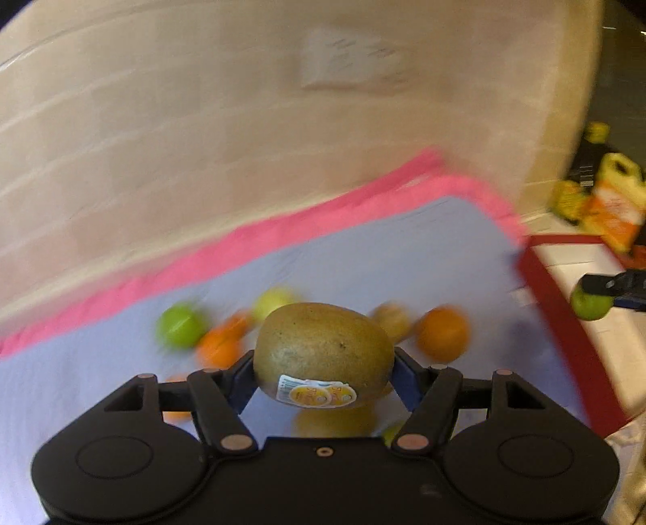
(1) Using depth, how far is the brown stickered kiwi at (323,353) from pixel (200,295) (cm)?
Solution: 26.7
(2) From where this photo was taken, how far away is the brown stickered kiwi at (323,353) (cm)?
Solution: 11.7
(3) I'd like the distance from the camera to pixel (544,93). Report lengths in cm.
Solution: 31.3
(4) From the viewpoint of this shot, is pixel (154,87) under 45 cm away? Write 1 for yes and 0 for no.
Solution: 1
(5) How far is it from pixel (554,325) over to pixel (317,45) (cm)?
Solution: 48.6
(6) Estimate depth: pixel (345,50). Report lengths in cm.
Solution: 32.3
